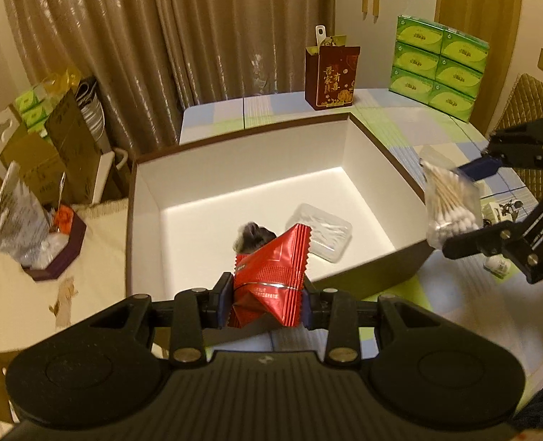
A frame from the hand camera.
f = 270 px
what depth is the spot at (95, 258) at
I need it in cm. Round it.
~70 cm
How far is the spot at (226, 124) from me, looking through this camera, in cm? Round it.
~59 cm
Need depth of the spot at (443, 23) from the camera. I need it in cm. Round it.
~50 cm
